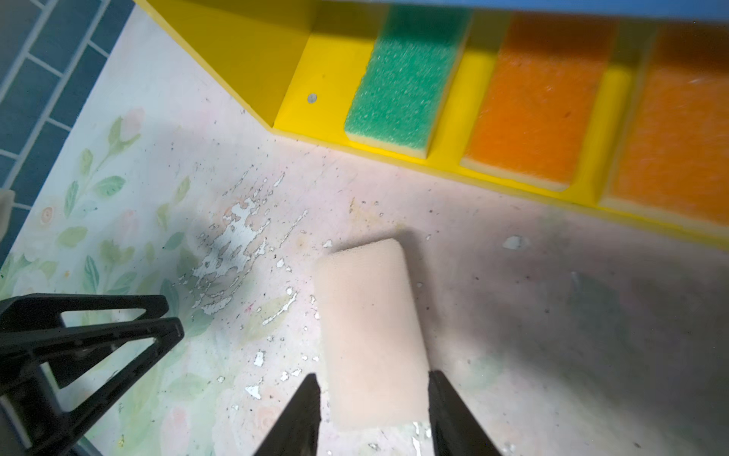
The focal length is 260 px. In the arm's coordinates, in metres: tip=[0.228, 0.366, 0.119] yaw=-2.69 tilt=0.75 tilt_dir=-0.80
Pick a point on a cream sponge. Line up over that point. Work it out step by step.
Cream sponge: at (370, 324)
Where the gripper would land: (403, 348)
Error right in the image: about -0.023 m
Error up in the image: about 0.014 m
Image right, in the arm's axes = (cos(yaw), sin(yaw)) = (cos(-2.69), sin(-2.69)) = (-0.900, -0.436)
Image up, in the arm's axes = (-sin(yaw), cos(yaw)) = (0.436, -0.900)
Move = error right * image right + error up * image up = -0.023 * (-0.900, -0.436) + 0.014 * (0.436, -0.900) = (0.027, -0.003) m
Goal = tip + move = (0.228, 0.366) + (0.027, -0.003) = (0.255, 0.363) m
Length of the move = sqrt(0.027^2 + (-0.003)^2) = 0.027 m
Already lined up (within 0.02 m)? 0.027 >= 0.02, so no
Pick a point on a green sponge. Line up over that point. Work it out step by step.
Green sponge: at (403, 91)
Where the gripper would land: (403, 348)
Error right in the image: about 0.008 m
Error up in the image: about 0.179 m
Image right, in the arm's axes = (cos(yaw), sin(yaw)) = (cos(-2.69), sin(-2.69)) = (-0.900, -0.436)
Image up, in the arm's axes = (-sin(yaw), cos(yaw)) = (0.436, -0.900)
Move = error right * image right + error up * image up = 0.008 * (-0.900, -0.436) + 0.179 * (0.436, -0.900) = (0.071, -0.165) m
Goal = tip + move = (0.228, 0.366) + (0.071, -0.165) = (0.299, 0.201) m
Length of the move = sqrt(0.071^2 + (-0.165)^2) = 0.180 m
Already lined up (within 0.02 m)? 0.180 >= 0.02, so no
